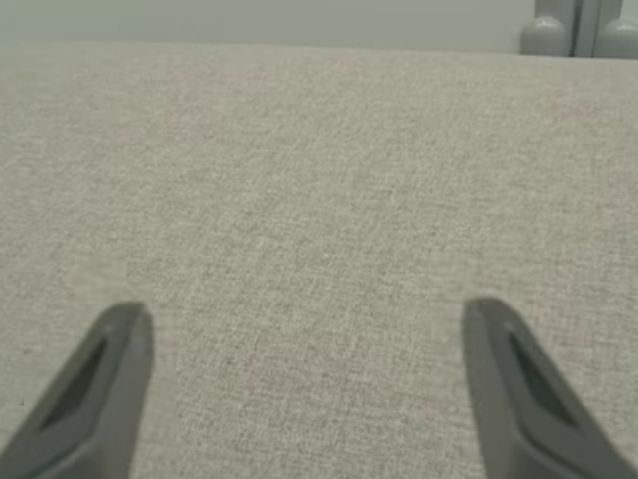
Question: What's the range from the camera to the surface at (344, 392)? Report lengths in inches. Format: JSON
Answer: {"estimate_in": 8.6}

Question: Can you estimate how far the surface at (252, 72) is from the surface at (344, 392)? Report lengths in inches. Format: JSON
Answer: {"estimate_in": 9.1}

Question: What is the distance between the camera and the surface at (183, 142)? Report lengths in inches. Format: JSON
Answer: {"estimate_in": 13.3}

